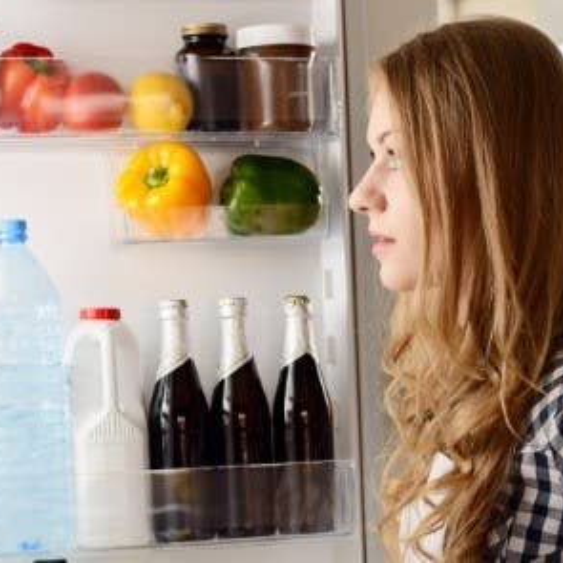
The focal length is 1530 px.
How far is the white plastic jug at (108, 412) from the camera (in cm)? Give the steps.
Opposite edges: (100, 306), (114, 547)
Physical size: about 29.5 cm
Size in the image = sqrt((114 - 100)^2 + (547 - 306)^2) = 241 px
Distance = focal length * physical size / size in the image = 1530 * 29.5 / 241 = 187.3 cm
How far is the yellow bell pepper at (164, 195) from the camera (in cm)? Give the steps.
Opposite edges: (165, 139), (165, 238)
Physical size: about 12.1 cm
Size in the image = 238 - 139 = 99 px
Distance = focal length * physical size / size in the image = 1530 * 12.1 / 99 = 187.0 cm
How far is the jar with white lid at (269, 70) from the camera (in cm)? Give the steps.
Opposite edges: (273, 23), (273, 131)
Physical size: about 13.3 cm
Size in the image = 131 - 23 = 108 px
Distance = focal length * physical size / size in the image = 1530 * 13.3 / 108 = 188.4 cm
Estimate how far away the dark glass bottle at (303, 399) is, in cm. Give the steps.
Opposite edges: (297, 294), (307, 533)
Physical size: about 30.1 cm
Size in the image = sqrt((307 - 297)^2 + (533 - 294)^2) = 239 px
Distance = focal length * physical size / size in the image = 1530 * 30.1 / 239 = 192.7 cm
